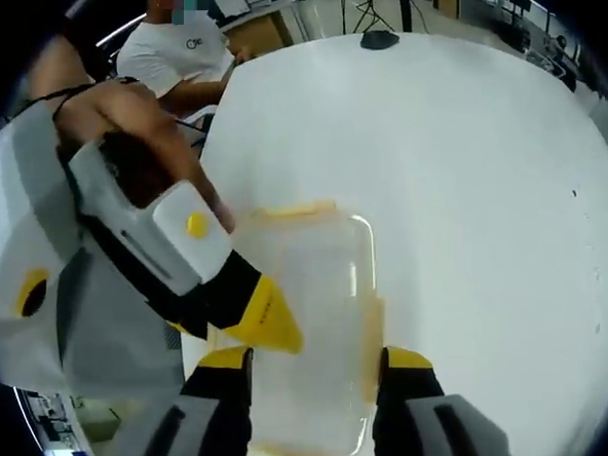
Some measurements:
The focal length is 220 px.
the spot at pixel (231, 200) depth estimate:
0.261 meters
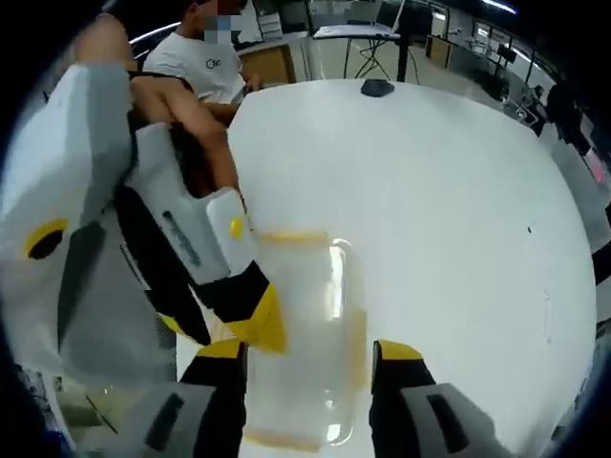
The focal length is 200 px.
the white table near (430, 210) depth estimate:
0.238 meters
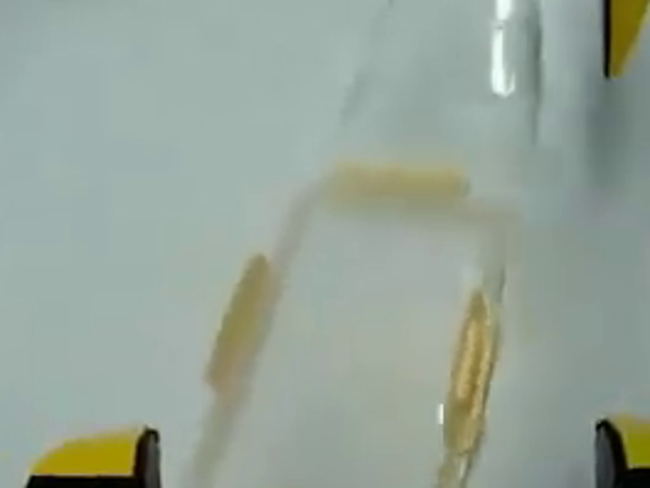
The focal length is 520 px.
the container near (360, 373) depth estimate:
0.217 meters
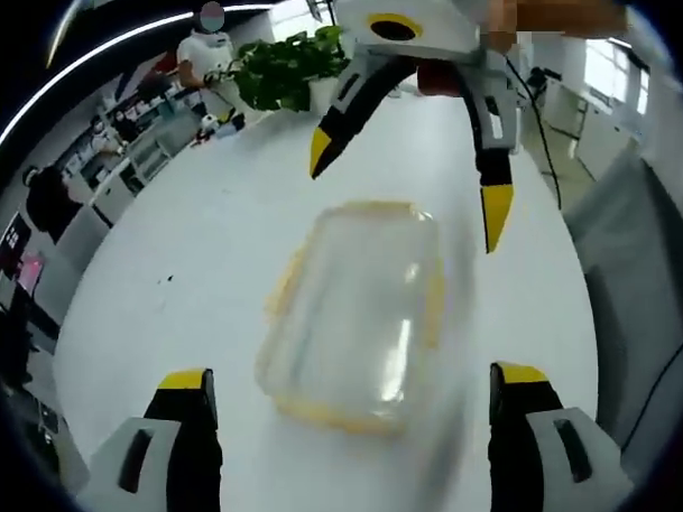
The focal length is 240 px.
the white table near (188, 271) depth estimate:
0.309 meters
